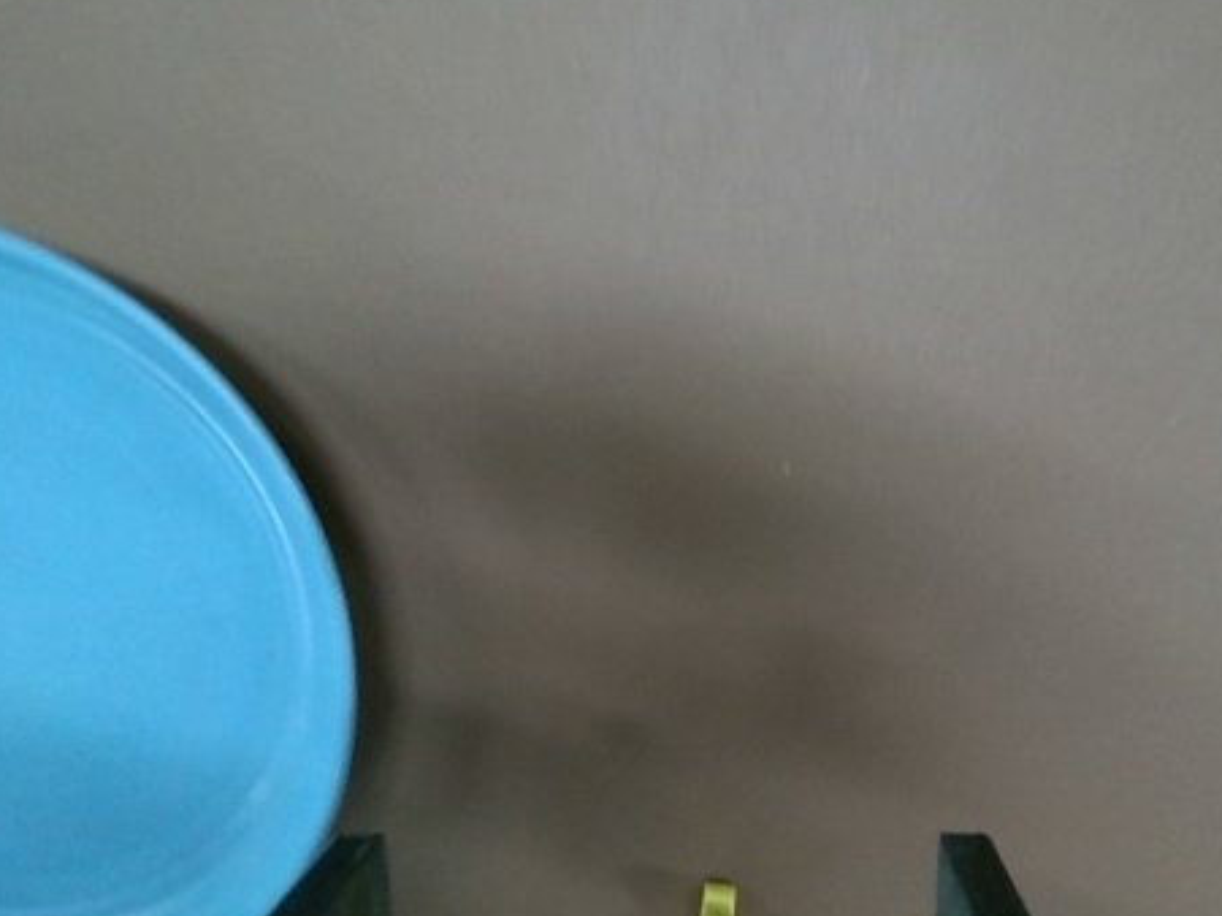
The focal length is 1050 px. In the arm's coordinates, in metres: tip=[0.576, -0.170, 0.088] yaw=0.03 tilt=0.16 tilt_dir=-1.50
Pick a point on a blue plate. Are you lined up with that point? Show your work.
Blue plate: at (104, 654)
Spot straight below the gripper: (684, 623)
Gap right in the picture ~ -0.142 m
Gap up in the picture ~ -0.004 m
Picture right, in the arm's axes = (cos(yaw), sin(yaw)) = (cos(0.03), sin(0.03)) = (1.000, 0.030)
Picture up, in the arm's axes = (-sin(yaw), cos(yaw)) = (-0.030, 1.000)
Move = gap right * picture right + gap up * picture up = -0.142 * (1.000, 0.030) + (-0.004) * (-0.030, 1.000) = (-0.142, -0.008) m
Target = tip + move = (0.576, -0.170) + (-0.142, -0.008) = (0.434, -0.178) m
Length of the move = sqrt((-0.142)**2 + (-0.008)**2) = 0.142 m
Lined up (within 0.02 m)? 0.142 >= 0.02, so no
